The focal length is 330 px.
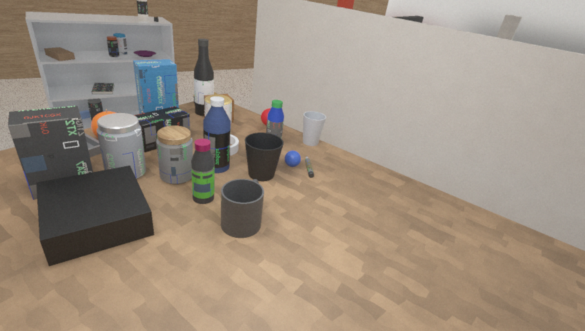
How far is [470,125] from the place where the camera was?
0.96 meters

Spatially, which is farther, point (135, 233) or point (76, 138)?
point (76, 138)

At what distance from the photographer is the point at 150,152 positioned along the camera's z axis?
0.84 m

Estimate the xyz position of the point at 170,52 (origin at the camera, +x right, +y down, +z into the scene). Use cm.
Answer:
(-83.2, -76.6, 224.8)

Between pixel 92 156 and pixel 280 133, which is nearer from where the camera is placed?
pixel 92 156

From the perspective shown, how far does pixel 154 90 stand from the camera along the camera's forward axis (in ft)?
3.05

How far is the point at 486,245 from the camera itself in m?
0.69

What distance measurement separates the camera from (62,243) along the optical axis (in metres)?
0.51

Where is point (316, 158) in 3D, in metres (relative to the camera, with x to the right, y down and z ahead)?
(0.066, -0.018, 0.916)

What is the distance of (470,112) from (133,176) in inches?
35.13

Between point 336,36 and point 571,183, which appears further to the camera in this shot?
point 336,36

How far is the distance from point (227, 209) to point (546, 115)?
83.4cm

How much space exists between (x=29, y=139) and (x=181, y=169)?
0.27 metres

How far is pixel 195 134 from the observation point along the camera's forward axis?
95.6 cm

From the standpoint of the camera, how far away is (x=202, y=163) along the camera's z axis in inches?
25.22

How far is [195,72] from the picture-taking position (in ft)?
3.30

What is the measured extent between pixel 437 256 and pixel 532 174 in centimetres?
49.4
